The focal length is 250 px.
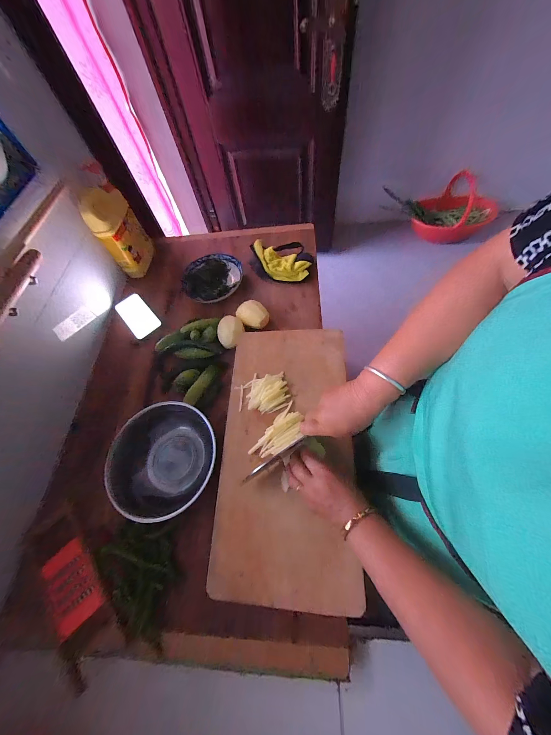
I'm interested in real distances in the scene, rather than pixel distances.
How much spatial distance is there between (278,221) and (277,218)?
0.090ft

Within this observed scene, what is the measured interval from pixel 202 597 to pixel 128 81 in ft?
6.775

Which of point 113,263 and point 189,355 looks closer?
point 189,355

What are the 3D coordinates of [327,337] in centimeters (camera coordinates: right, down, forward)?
(11.4, -6.5, 53.7)

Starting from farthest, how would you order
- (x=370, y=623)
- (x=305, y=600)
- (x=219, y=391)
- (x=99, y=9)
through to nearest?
(x=99, y=9)
(x=219, y=391)
(x=370, y=623)
(x=305, y=600)

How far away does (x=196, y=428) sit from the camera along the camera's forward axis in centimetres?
52.8

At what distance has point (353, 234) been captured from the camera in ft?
5.541

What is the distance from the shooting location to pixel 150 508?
0.455 metres

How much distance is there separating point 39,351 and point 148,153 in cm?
134.3

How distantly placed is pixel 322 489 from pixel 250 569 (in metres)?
0.175

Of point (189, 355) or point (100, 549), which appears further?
point (189, 355)

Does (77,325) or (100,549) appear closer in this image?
(100,549)

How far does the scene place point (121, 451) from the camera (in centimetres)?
48.4

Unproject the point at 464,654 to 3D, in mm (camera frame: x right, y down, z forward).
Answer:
(162, 246, 212)

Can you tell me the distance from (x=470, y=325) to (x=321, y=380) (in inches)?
10.61

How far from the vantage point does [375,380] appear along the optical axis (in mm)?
338

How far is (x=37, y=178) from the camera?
0.521 metres

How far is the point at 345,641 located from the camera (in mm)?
381

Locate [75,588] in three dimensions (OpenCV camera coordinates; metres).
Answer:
(-0.340, 0.376, 0.420)

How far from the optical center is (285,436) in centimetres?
44.4

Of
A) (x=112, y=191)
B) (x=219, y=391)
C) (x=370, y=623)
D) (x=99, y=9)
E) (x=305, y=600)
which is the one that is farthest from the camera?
(x=99, y=9)

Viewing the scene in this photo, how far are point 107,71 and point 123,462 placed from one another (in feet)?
5.553

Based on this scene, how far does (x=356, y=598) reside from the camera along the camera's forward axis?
34.4 centimetres
